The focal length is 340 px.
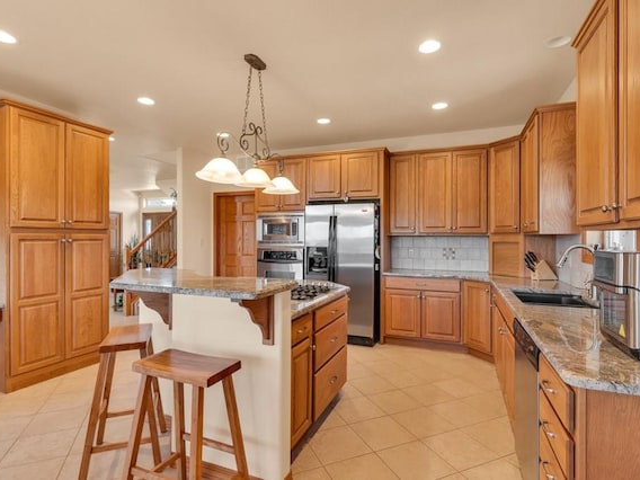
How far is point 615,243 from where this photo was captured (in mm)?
2179

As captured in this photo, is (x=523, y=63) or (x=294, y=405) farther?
(x=523, y=63)

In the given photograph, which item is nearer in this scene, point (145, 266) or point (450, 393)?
point (450, 393)

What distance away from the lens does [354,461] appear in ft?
6.60

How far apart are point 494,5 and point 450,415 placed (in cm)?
276

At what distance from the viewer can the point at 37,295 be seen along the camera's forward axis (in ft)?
9.99

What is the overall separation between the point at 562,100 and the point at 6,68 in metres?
4.91

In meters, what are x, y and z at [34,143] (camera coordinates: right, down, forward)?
(-2.49, -0.84, 3.02)

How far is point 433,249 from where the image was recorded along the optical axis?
179 inches

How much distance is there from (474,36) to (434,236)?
2594mm

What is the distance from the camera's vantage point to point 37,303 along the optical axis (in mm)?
3042

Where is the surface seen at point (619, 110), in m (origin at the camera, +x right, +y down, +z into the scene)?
(1.22, -0.53, 1.36)

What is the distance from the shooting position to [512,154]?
139 inches

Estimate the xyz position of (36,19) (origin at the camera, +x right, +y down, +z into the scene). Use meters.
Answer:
(-1.78, -1.38, 2.16)

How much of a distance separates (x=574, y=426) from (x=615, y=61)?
144cm

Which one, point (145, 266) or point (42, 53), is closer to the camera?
point (42, 53)

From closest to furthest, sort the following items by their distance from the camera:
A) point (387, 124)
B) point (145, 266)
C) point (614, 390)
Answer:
point (614, 390) < point (387, 124) < point (145, 266)

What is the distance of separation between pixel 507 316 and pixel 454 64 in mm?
1964

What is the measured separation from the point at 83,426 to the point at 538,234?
4.06 m

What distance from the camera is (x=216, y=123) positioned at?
4.14 m

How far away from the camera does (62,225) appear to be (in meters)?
3.21

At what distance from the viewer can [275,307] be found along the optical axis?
66.6 inches

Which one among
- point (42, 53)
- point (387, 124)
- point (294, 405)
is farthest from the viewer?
point (387, 124)
